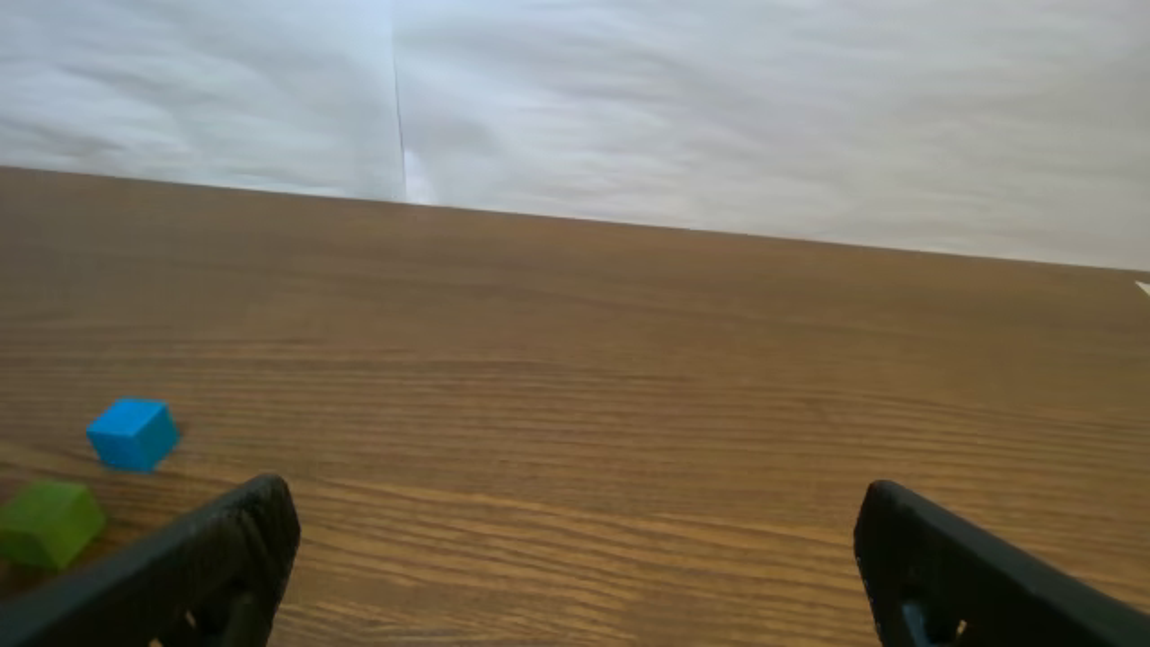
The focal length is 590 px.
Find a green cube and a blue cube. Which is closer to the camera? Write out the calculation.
Green cube: pixel (49, 522), depth ≈ 25.4 cm
Blue cube: pixel (132, 434), depth ≈ 29.9 cm
Compare the depths: 25.4 < 29.9
Answer: green cube
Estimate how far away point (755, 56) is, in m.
0.528
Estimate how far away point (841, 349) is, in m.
0.455
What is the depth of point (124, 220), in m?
0.564
